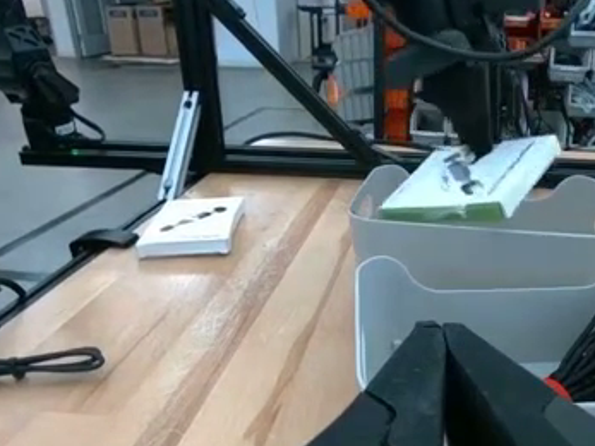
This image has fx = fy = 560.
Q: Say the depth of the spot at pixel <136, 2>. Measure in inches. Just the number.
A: 192.1
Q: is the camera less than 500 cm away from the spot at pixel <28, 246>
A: Yes.
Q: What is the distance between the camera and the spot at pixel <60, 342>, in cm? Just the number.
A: 41.2
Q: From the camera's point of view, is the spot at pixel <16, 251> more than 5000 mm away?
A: No.
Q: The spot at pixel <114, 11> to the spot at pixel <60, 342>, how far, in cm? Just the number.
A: 493.3
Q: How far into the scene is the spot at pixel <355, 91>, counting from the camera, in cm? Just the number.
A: 252.5
